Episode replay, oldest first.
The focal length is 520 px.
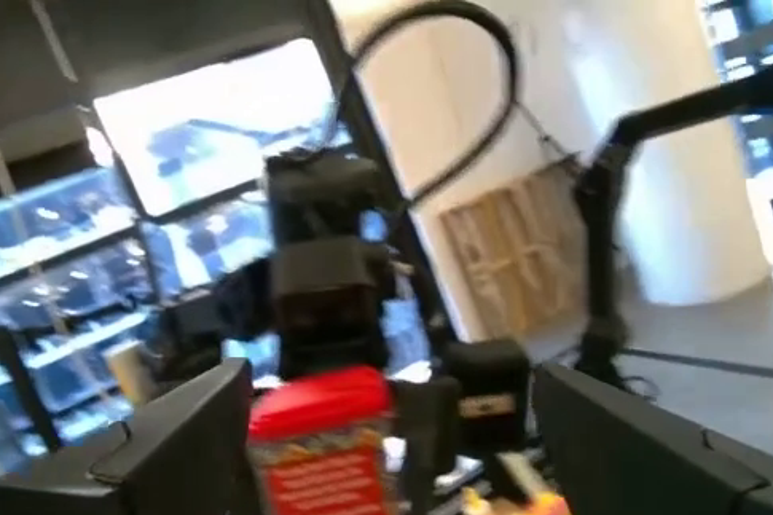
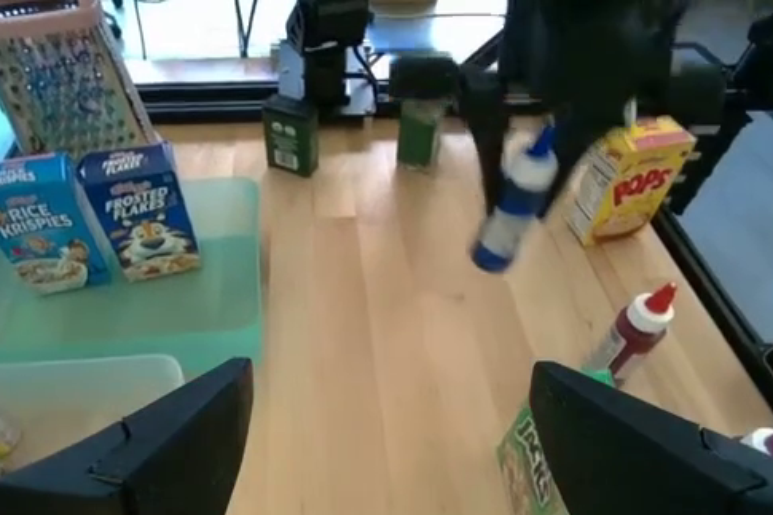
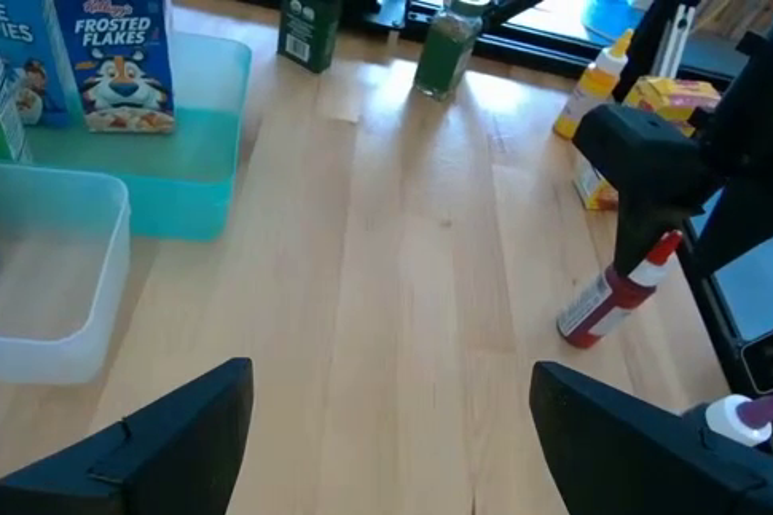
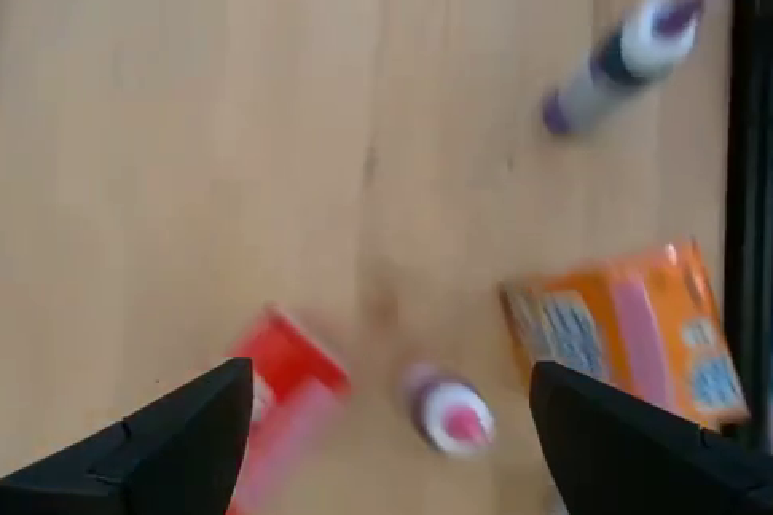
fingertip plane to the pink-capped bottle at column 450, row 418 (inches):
3.5
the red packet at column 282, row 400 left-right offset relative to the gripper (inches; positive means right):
-1.3
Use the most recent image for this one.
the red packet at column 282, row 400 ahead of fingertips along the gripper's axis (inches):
2.7
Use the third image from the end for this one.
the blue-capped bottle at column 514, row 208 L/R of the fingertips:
right
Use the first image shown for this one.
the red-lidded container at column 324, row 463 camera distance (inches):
6.1
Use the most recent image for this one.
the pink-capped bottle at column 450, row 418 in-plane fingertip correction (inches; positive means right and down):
[+1.4, +2.7]
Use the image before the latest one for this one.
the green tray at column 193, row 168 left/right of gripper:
left
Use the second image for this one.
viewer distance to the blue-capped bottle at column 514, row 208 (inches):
13.0
